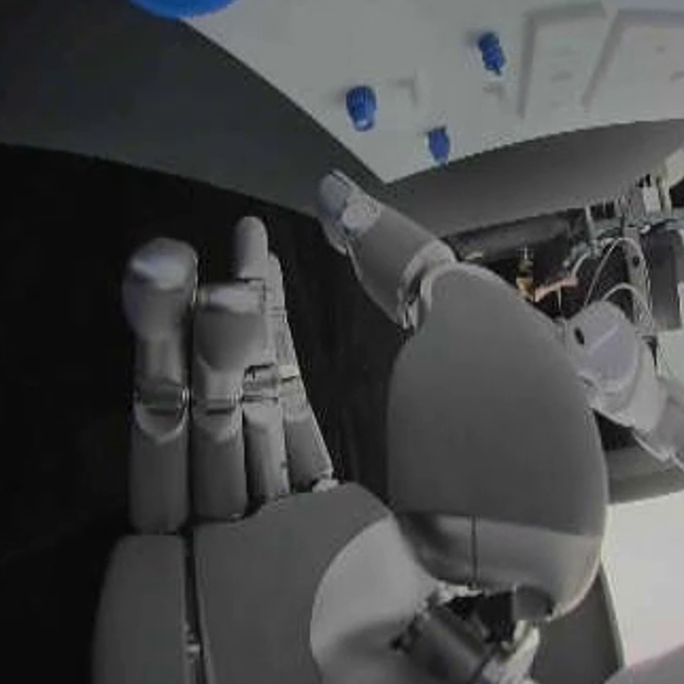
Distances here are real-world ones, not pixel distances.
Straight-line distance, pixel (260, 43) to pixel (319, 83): 0.051 m.
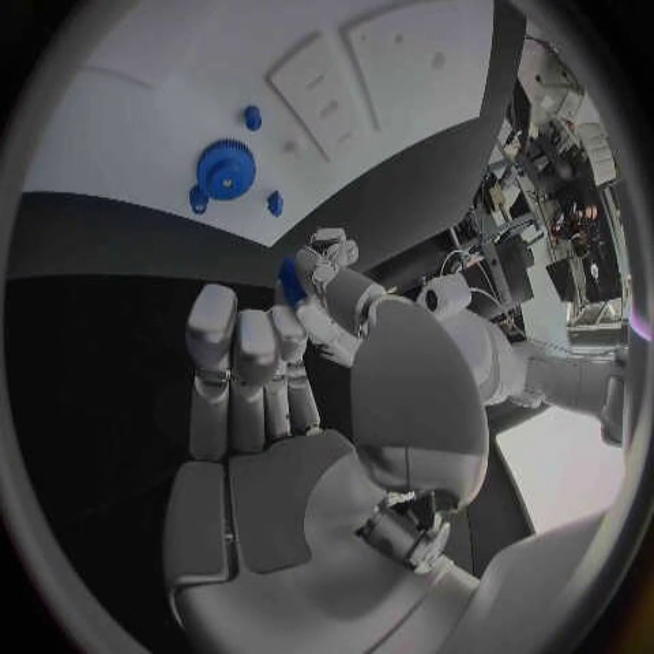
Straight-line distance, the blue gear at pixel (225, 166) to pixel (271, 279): 0.348 m.
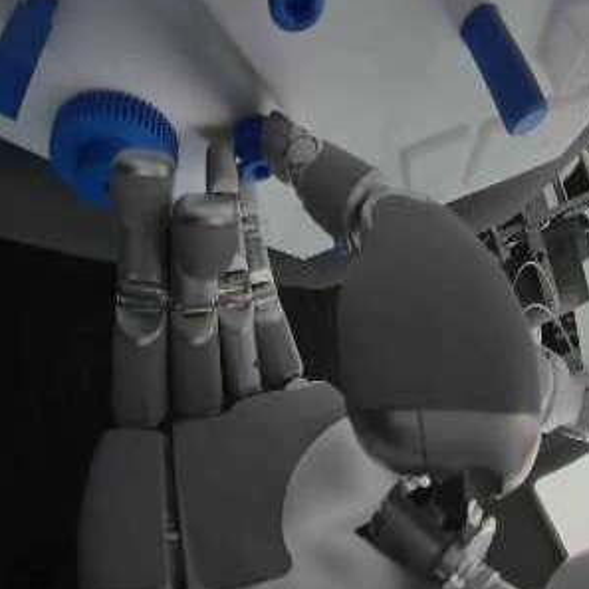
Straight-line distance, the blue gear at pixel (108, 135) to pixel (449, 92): 0.158 m.
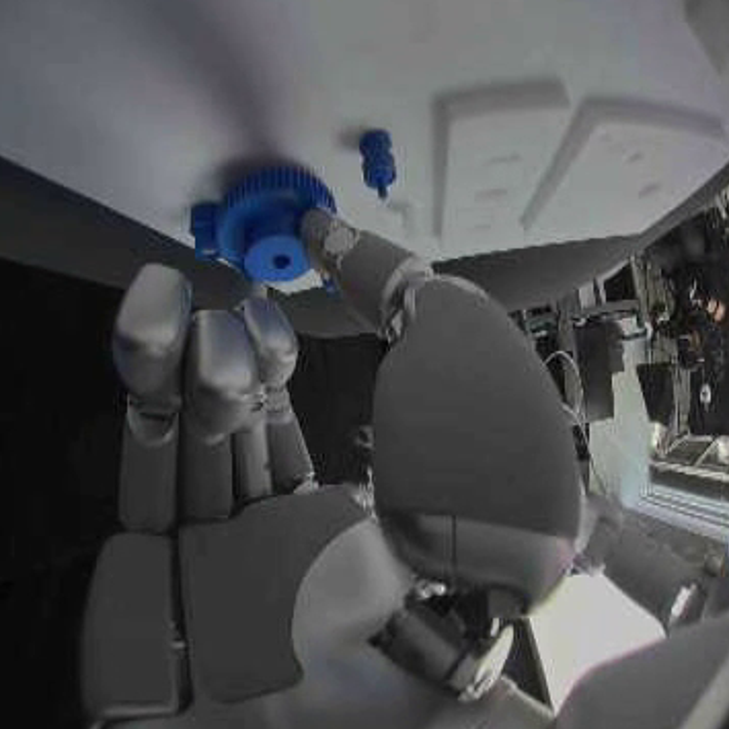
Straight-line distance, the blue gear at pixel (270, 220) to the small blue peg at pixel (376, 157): 0.050 m.
